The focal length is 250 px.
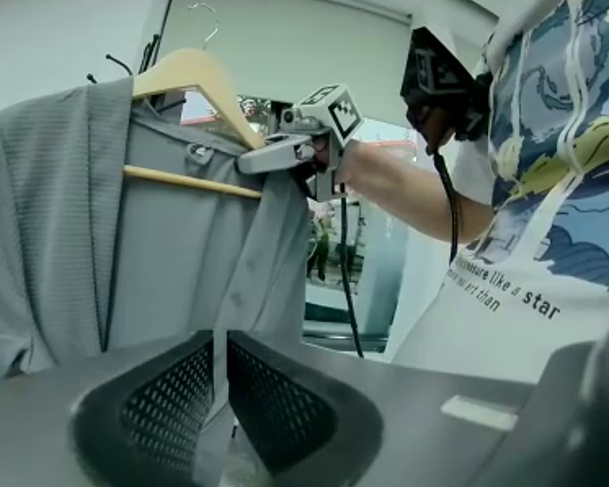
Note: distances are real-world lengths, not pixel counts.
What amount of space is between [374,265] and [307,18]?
5.027ft

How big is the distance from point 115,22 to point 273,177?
139.6 centimetres

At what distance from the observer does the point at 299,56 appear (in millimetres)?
1159

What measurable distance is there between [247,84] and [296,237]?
111.8cm

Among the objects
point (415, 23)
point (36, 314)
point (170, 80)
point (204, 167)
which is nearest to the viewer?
point (36, 314)

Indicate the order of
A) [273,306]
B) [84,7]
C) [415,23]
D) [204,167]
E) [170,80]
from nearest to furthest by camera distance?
[170,80] → [204,167] → [273,306] → [84,7] → [415,23]

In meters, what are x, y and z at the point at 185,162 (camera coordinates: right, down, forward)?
(-0.135, -0.095, 0.252)

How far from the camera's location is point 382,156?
384 millimetres

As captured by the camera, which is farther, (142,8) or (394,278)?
(394,278)

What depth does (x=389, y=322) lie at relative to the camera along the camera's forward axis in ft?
5.489

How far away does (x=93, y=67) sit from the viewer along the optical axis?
28.05 inches

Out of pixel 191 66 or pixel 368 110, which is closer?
pixel 191 66

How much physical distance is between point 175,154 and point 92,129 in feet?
0.322

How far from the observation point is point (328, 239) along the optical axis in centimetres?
148.1

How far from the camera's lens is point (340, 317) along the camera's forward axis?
1590 millimetres

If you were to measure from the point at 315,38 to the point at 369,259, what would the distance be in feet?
4.372

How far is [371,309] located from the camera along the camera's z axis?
1.634 metres

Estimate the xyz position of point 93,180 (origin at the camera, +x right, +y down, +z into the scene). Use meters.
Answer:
(-0.206, -0.061, 0.180)

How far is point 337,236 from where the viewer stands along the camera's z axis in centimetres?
149.2

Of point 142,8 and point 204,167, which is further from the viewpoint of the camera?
point 142,8

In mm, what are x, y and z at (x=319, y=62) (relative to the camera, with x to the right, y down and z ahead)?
(140, -977, 1192)

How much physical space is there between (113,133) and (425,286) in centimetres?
142.6

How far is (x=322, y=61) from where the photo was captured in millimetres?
1196
